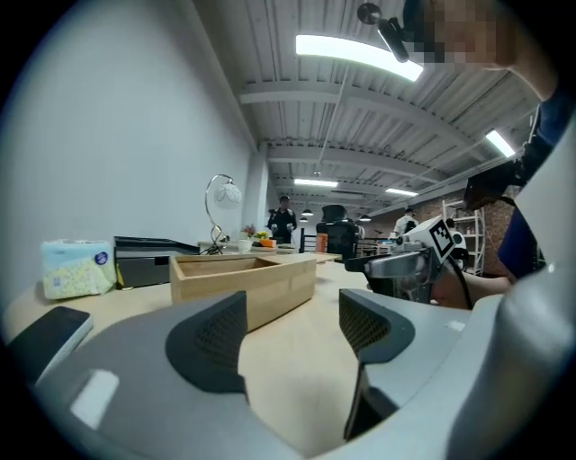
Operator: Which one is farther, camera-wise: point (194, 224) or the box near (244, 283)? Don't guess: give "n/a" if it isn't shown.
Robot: point (194, 224)
